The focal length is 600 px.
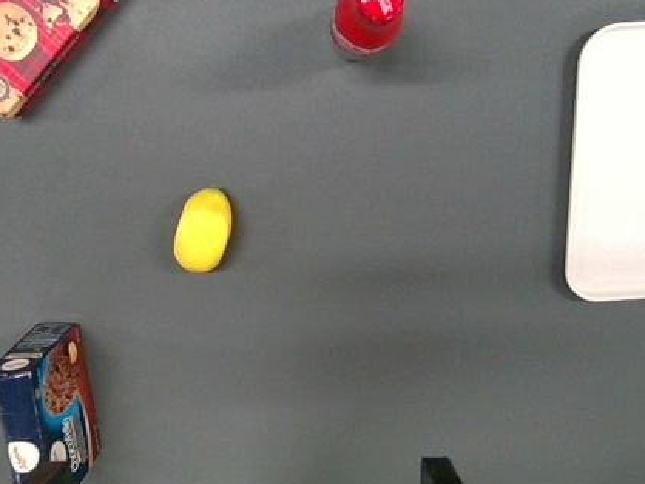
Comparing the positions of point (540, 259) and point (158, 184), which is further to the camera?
point (540, 259)

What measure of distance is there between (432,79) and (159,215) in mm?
293

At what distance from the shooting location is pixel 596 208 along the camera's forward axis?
607 mm

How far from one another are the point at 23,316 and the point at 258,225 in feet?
0.872

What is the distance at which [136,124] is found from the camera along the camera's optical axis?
1.858 feet

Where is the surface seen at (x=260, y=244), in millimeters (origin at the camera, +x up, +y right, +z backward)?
(-3, -63, -600)

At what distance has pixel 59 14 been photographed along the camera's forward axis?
0.506m

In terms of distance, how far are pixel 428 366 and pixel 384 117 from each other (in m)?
0.263

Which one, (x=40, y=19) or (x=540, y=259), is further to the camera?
(x=540, y=259)

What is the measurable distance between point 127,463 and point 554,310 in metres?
0.493

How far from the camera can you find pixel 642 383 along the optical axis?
658 millimetres

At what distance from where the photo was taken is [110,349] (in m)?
0.617

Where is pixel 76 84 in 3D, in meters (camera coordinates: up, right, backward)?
(0.149, -0.232, -0.554)

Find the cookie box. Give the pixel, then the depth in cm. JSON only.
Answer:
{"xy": [43, 406], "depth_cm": 51.5}

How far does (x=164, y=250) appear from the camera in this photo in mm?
596

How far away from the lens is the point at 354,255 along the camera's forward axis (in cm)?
60.8

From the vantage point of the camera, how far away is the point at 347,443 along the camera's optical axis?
65.7cm

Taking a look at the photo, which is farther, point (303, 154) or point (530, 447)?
point (530, 447)
